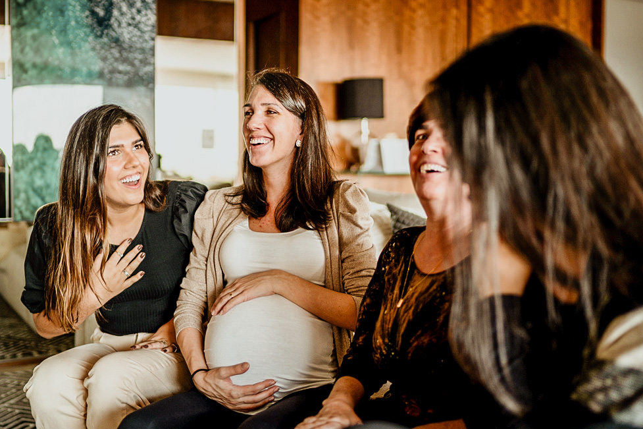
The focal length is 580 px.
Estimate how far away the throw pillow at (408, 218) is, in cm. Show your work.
Edge pixels: (390, 218), (426, 218)
Physical span ≈ 14.8 cm
Apparent span = 426 − 390 = 36 px
Depth = focal length × physical span / apparent span = 580 × 14.8 / 36 = 238.4 cm
